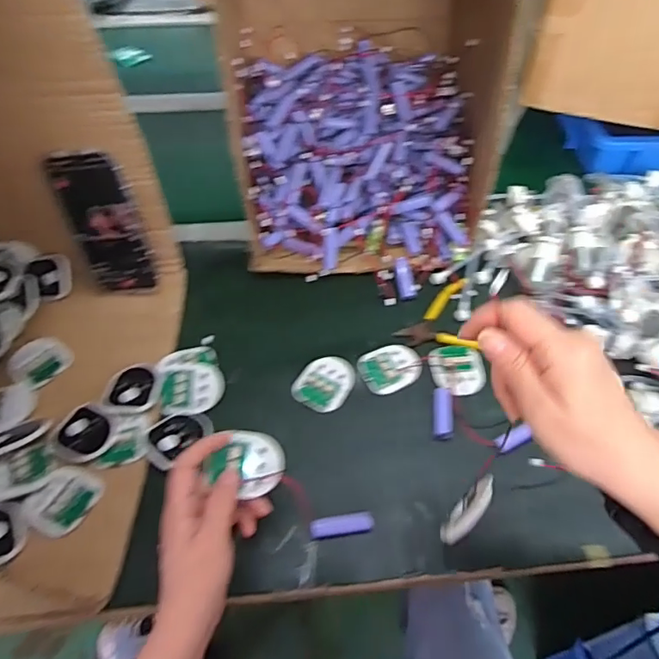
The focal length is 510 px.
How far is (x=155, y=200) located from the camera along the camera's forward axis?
547mm

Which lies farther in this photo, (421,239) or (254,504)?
(421,239)

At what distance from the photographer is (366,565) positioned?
437 mm

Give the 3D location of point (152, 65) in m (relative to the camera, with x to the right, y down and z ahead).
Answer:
(-0.363, -0.545, 1.025)

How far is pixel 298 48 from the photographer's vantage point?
0.67 m

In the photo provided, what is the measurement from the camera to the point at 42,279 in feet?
1.97

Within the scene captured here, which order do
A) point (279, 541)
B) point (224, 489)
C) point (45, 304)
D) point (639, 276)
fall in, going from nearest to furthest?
point (224, 489), point (279, 541), point (639, 276), point (45, 304)

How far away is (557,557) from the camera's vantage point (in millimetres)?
438

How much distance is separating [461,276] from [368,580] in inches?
13.63

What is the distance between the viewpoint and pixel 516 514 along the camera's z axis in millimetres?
452

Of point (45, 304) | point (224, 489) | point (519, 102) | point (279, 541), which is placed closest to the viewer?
point (224, 489)

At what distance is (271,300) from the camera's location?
2.019ft

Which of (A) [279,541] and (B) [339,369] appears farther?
(B) [339,369]

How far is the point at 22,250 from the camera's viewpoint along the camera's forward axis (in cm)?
61.4

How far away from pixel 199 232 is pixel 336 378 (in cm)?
29.7

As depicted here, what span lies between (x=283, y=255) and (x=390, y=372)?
0.668 ft

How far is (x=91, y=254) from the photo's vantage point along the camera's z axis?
57.6 centimetres

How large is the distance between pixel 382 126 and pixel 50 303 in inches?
17.57

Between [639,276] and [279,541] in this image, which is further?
[639,276]

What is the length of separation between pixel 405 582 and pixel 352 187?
42.3 centimetres

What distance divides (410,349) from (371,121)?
28.3 centimetres

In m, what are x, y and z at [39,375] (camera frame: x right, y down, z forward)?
(-0.294, 0.044, 0.539)

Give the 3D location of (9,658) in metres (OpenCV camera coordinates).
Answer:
(-0.630, 0.645, 1.103)
